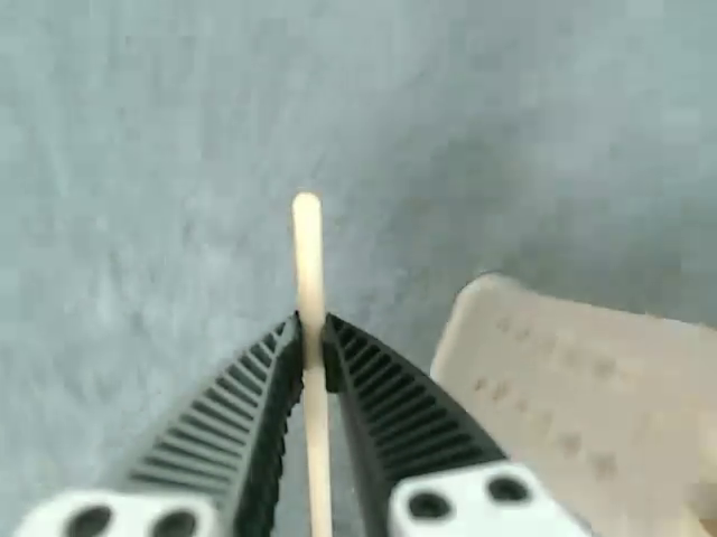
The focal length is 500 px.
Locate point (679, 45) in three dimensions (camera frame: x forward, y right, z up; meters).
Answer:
(0.271, 0.174, 0.121)

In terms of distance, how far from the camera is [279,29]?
0.239 meters

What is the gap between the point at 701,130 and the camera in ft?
0.910

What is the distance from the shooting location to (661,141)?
275mm

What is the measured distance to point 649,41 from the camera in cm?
26.9

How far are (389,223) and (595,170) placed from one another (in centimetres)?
11.7

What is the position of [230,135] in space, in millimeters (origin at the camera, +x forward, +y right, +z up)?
(238, -59, 63)

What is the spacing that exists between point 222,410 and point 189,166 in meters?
0.169

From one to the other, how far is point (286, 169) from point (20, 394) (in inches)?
6.49

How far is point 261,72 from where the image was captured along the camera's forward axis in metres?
0.237

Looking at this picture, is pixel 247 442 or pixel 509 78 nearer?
pixel 247 442

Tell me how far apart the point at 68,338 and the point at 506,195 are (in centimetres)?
22.8

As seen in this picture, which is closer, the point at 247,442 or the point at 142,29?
the point at 247,442

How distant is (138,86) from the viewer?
231 mm

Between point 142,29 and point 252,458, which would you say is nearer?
point 252,458

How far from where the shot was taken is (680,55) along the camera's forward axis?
0.272 metres

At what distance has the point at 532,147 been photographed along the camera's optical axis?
10.48 inches

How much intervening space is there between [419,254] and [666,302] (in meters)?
0.142

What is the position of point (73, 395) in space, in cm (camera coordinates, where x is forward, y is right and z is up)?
(24.4, -13.6, -6.0)

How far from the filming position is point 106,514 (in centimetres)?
7.1

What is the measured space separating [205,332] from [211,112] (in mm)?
106
